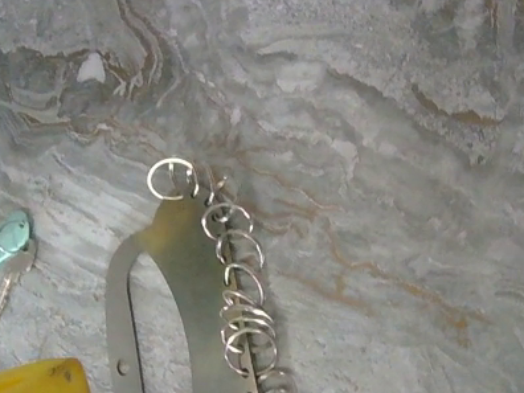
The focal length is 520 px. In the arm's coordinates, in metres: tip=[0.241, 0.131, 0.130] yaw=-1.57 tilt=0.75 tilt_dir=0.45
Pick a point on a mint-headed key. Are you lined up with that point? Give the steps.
Mint-headed key: pixel (1, 244)
Where the gripper would land if lowered vertically: (457, 335)
Error right in the picture ≈ -0.253 m
Error up in the picture ≈ 0.049 m
Picture right, in the arm's axes = (cos(yaw), sin(yaw)) = (cos(-1.57), sin(-1.57)) = (0.001, -1.000)
Picture up, in the arm's axes = (-sin(yaw), cos(yaw)) = (1.000, 0.001)
Move = error right * picture right + error up * picture up = -0.253 * (0.001, -1.000) + 0.049 * (1.000, 0.001) = (0.049, 0.253) m
New position = tip + move = (0.241, 0.131) + (0.049, 0.253) = (0.290, 0.384) m
Distance to move = sqrt(0.049^2 + 0.253^2) = 0.258 m
Lined up (within 0.02 m)? 0.258 >= 0.02, so no
